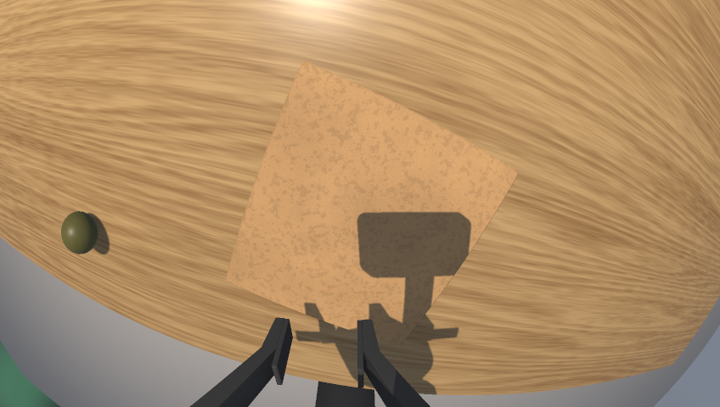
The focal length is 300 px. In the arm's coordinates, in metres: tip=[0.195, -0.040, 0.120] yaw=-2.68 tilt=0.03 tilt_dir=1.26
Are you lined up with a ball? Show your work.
Ball: at (79, 232)
Where the gripper would land: (330, 283)
Offset right in the picture ~ -0.228 m
Offset up in the picture ~ 0.009 m
Picture right, in the arm's axes = (cos(yaw), sin(yaw)) = (cos(-2.68), sin(-2.68)) = (-0.895, -0.445)
Picture up, in the arm's axes = (-sin(yaw), cos(yaw)) = (0.445, -0.895)
Move = offset right * picture right + offset up * picture up = -0.228 * (-0.895, -0.445) + 0.009 * (0.445, -0.895) = (0.208, 0.093) m
New position = tip + move = (0.195, -0.040) + (0.208, 0.093) = (0.403, 0.053) m
Distance to move = sqrt(0.208**2 + 0.093**2) = 0.228 m
Lined up (within 0.02 m)? 0.228 >= 0.02, so no
